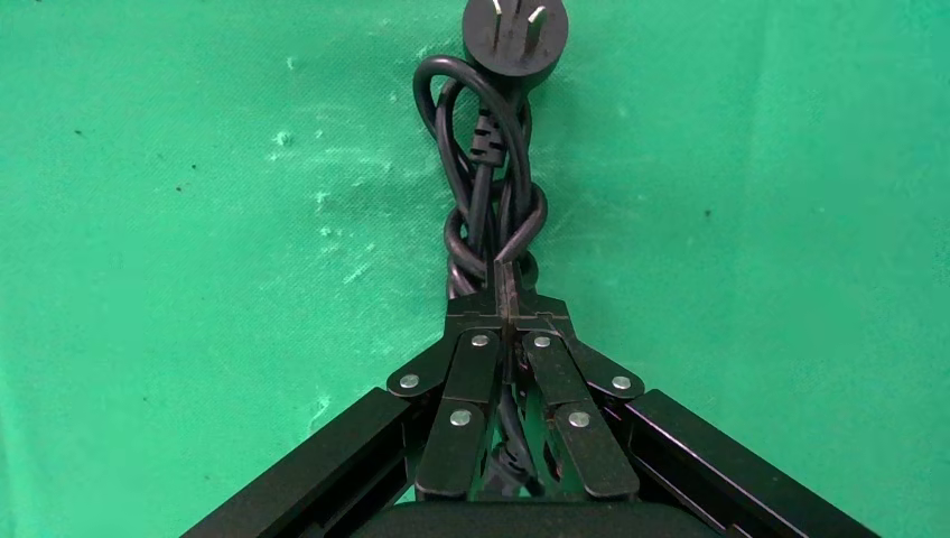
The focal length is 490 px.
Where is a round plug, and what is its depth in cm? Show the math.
Position in the image: (512, 28)
Edges: (465, 46), (564, 46)
Size in pixels = 564 - 465 = 99 px
Physical size ~ 3.0 cm
Distance from the camera = focal length * physical size / size in pixels = 490 * 3.0 / 99 = 14.8 cm
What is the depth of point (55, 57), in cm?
19.7
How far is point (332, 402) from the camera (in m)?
0.224
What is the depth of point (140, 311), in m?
0.217
